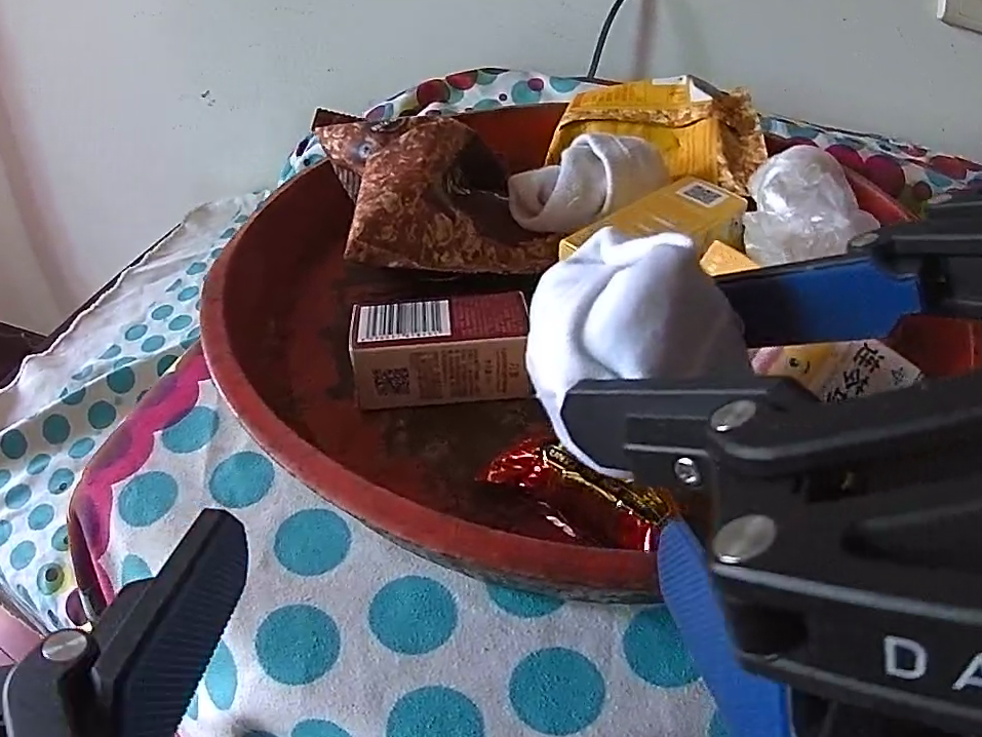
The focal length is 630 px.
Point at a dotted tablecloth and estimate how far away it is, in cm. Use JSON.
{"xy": [463, 670], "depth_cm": 15.1}
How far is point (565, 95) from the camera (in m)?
0.46
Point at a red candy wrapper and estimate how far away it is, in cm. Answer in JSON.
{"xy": [565, 480], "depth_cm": 17.5}
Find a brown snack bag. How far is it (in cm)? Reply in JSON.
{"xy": [422, 198], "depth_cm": 24.0}
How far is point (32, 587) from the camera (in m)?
0.33
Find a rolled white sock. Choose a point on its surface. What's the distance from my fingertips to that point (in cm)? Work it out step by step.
Where the fingertips would meet: at (451, 505), depth ≈ 13.1 cm
Rolled white sock: at (617, 316), depth ≈ 12.1 cm
Forward = object depth − fingertip depth = 12.1 − 13.1 = -1.0 cm
Right of the fingertips ≈ 3.3 cm
Down from the fingertips ≈ -4.0 cm
Distance = √(forward² + right² + down²) = √((-1.0)² + 3.3² + (-4.0)²) = 5.3 cm
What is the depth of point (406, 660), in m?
0.15
